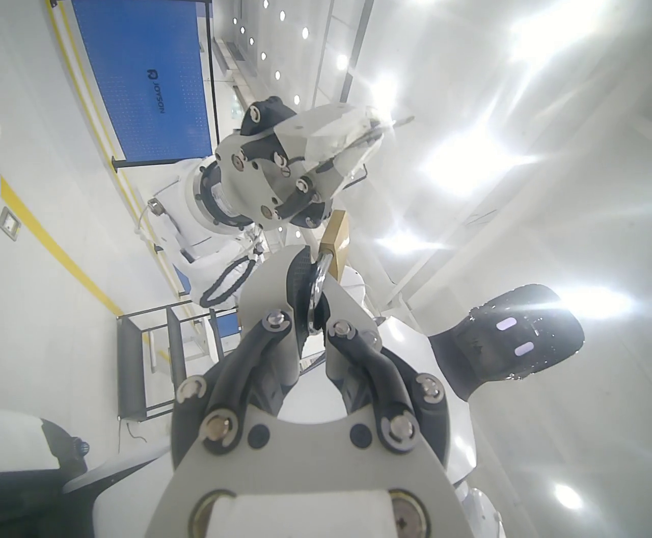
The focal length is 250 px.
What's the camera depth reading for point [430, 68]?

10.3 feet

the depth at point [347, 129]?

0.4 feet

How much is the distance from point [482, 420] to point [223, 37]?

33.9 feet

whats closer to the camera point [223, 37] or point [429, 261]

point [429, 261]

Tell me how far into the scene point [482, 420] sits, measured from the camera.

10.8 feet

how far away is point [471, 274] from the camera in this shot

10.5 feet

